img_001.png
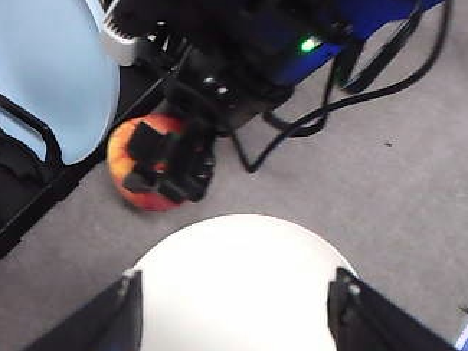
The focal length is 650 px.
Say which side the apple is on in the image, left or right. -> Left.
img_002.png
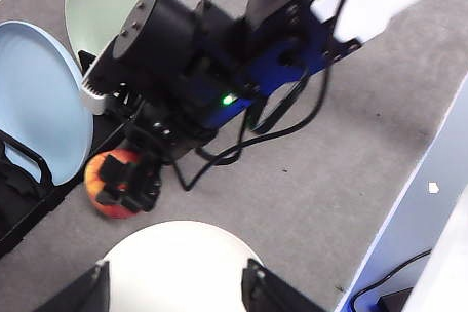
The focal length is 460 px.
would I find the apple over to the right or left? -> Left.
